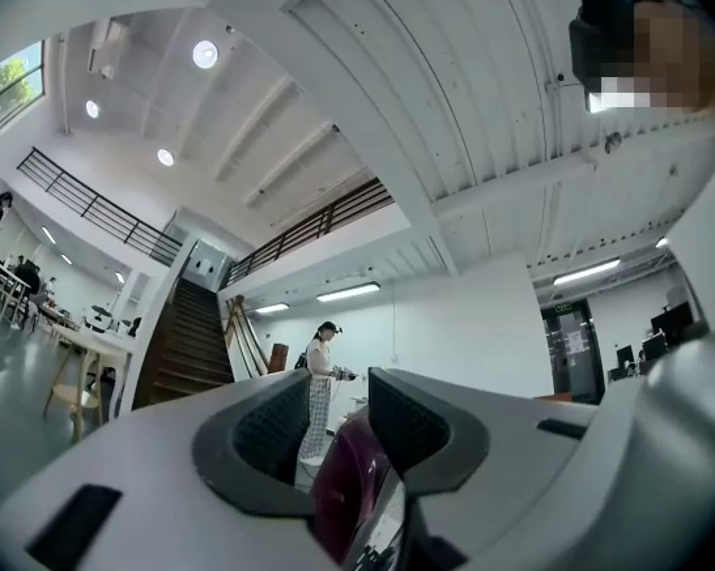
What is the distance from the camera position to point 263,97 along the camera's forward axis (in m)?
3.291

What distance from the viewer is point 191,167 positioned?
4.726 m

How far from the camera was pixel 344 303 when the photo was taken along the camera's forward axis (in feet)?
12.387

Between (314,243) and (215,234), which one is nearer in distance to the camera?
(314,243)

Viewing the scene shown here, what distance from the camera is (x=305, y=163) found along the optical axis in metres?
5.055

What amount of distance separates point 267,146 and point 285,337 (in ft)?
17.400

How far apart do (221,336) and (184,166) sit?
600.3cm

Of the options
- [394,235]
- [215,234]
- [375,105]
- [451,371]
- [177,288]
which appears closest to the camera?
[375,105]

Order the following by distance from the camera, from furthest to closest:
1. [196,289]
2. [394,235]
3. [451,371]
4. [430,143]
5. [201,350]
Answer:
[196,289] > [201,350] > [451,371] > [394,235] > [430,143]

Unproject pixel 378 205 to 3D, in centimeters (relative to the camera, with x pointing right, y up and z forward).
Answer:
(29.9, 109.4, 259.3)

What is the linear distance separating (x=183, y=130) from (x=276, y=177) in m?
3.315

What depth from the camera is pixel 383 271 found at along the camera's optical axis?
10.261 feet

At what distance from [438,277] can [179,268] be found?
3291 mm

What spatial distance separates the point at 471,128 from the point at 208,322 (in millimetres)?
5068

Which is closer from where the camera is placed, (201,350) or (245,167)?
(201,350)

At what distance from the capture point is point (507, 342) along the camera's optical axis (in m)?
2.055

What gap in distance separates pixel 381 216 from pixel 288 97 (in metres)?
4.330

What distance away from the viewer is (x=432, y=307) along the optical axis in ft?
9.165

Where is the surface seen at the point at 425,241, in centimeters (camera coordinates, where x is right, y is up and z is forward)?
(87.0, 55.7, 243.1)

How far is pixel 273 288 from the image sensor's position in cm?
344.4

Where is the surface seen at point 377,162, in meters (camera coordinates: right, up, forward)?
(0.157, 0.901, 1.302)

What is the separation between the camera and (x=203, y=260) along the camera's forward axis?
618.5 cm

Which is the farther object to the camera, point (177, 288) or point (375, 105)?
point (177, 288)
